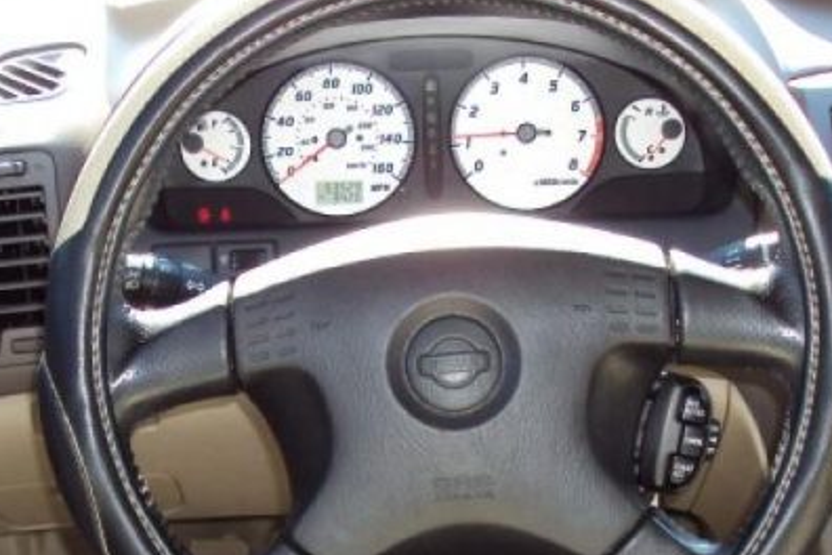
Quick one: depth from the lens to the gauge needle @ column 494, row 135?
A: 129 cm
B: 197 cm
A
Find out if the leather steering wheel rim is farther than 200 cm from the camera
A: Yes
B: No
B
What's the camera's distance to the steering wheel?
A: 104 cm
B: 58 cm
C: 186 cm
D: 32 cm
A
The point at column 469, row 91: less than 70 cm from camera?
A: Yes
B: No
B
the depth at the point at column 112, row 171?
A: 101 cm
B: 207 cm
A
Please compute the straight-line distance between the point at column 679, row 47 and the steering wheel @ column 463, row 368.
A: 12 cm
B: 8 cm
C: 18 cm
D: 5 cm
C
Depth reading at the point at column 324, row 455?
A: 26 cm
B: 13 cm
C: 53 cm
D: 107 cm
D
